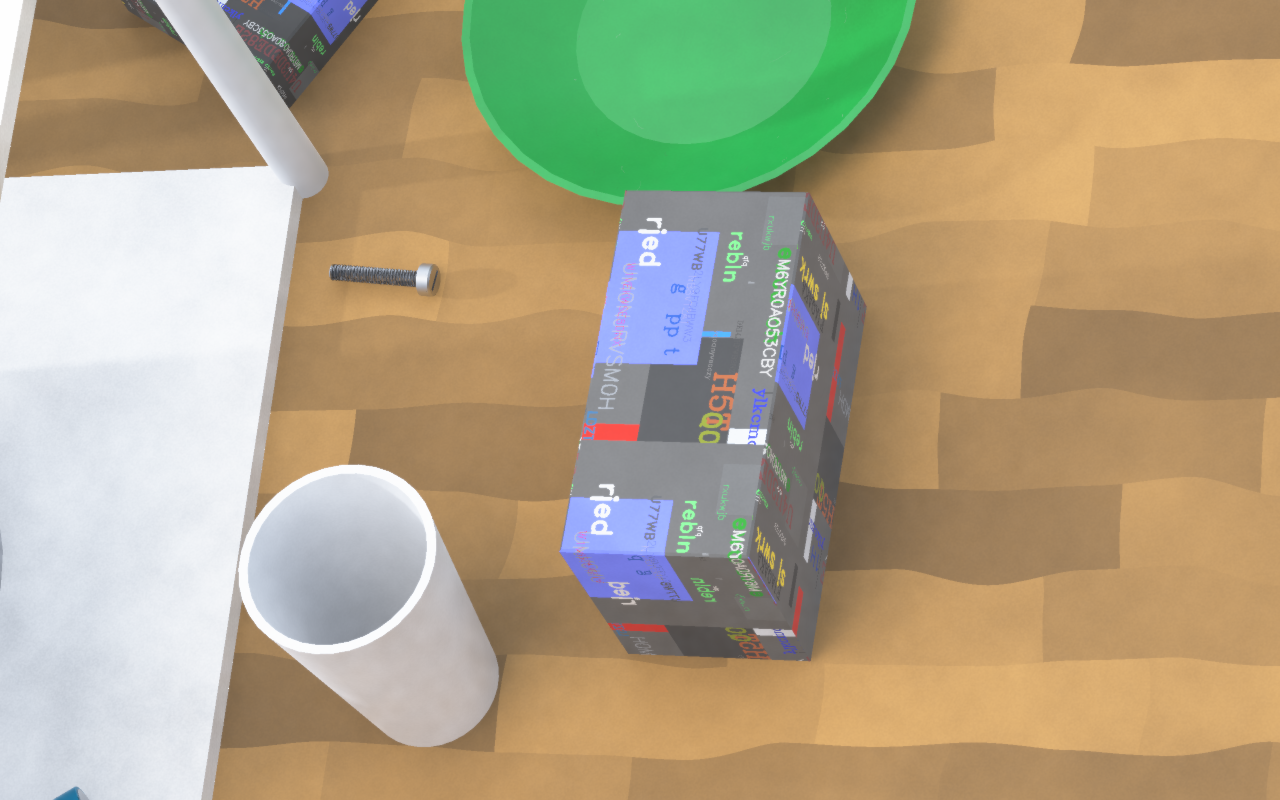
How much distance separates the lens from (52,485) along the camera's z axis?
175.4 cm

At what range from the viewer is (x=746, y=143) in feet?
5.71

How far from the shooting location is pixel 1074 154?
5.620ft

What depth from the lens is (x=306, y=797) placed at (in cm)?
168.3

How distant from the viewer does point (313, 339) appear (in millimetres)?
1763

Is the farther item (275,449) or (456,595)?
(275,449)

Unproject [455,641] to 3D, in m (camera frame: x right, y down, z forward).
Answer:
(-0.059, 0.078, 1.630)

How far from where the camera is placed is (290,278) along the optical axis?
5.830 ft

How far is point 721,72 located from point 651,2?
41 millimetres

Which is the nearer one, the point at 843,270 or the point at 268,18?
the point at 843,270

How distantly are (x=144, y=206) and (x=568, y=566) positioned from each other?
0.725 ft

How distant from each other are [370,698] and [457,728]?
49mm

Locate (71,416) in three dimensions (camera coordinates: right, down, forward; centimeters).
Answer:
(-19.8, 0.6, 176.5)

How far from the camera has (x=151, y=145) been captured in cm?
181.9

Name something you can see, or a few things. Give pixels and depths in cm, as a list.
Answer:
- box (715, 425): 160.9 cm
- cup (355, 582): 166.6 cm

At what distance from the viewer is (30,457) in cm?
176.2

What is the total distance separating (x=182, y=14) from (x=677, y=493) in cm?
24.1
